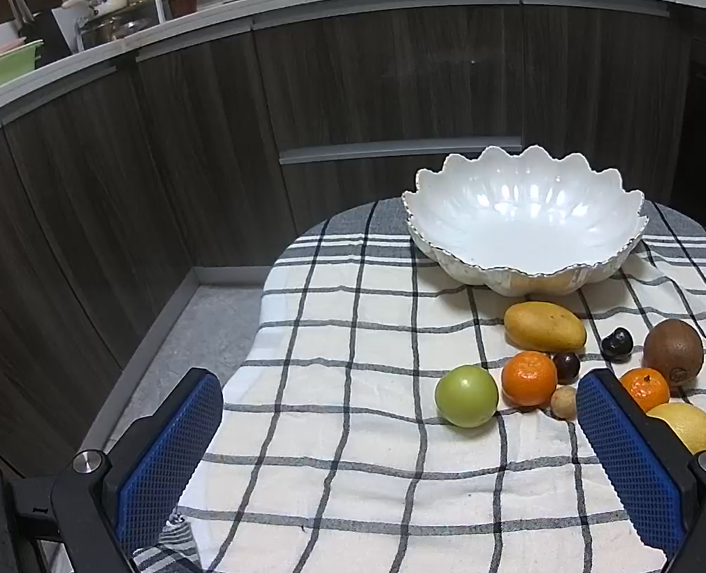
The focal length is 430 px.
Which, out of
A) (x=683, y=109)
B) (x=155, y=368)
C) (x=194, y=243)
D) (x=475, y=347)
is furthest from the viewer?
(x=194, y=243)

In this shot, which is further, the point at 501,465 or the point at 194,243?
the point at 194,243

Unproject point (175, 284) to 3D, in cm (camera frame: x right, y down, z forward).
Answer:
(-53.5, 0.1, 122.3)

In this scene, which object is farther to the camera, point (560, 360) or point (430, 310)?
point (430, 310)

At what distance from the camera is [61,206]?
0.770 meters

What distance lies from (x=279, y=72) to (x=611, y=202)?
2.469ft

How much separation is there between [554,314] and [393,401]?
160 mm

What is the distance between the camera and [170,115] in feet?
3.222

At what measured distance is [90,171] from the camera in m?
0.847

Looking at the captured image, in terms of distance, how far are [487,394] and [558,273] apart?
130 mm

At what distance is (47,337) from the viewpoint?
0.738 m

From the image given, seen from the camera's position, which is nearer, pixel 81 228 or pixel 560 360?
pixel 560 360

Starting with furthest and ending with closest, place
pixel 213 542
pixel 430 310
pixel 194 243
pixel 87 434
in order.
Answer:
pixel 194 243, pixel 87 434, pixel 430 310, pixel 213 542

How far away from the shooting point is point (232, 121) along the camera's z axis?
974mm

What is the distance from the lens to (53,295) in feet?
2.485

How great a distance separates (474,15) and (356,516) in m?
0.878

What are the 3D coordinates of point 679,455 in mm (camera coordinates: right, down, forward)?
(62, 35, 62)

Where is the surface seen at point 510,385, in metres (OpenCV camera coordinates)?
(0.120, 0.079, 0.313)

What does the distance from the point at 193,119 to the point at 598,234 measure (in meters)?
0.950

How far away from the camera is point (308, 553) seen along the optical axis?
0.252 m

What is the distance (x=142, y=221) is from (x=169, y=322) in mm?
307

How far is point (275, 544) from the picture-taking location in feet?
0.851

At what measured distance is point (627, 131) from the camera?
31.59 inches
